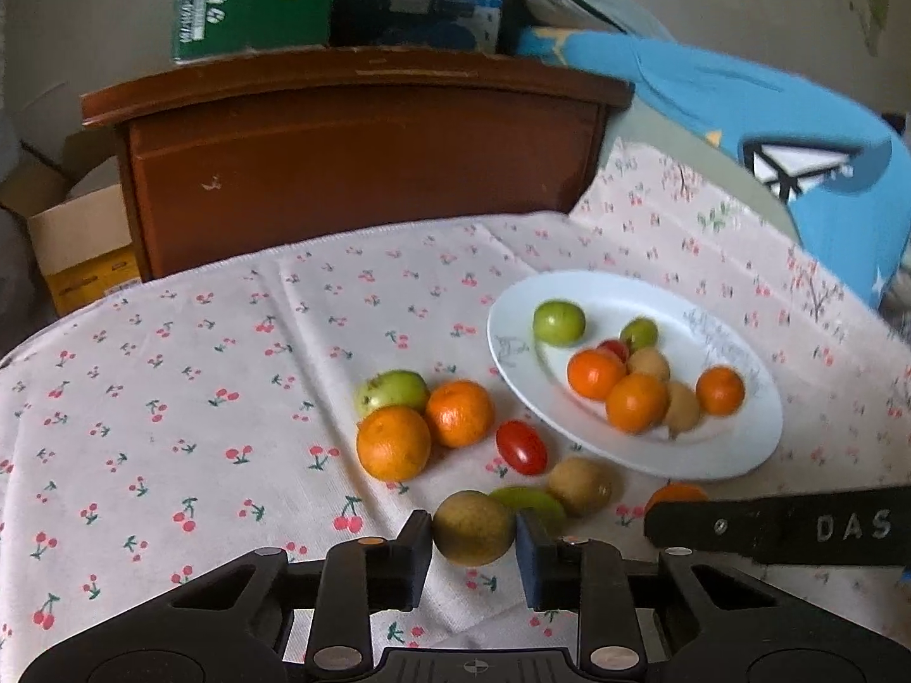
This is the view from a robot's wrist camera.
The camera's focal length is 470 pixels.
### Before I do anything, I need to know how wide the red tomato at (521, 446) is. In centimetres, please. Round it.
Just about 2 centimetres.

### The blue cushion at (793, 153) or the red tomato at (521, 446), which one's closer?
The red tomato is in front.

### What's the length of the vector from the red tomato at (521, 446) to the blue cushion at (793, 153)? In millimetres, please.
My estimate is 326 millimetres.

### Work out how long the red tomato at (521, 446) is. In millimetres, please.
It measures roughly 29 millimetres.

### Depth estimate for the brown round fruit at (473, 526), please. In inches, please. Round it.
6 inches, roughly.

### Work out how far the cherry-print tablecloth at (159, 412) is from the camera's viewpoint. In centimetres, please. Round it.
Maybe 22 centimetres.

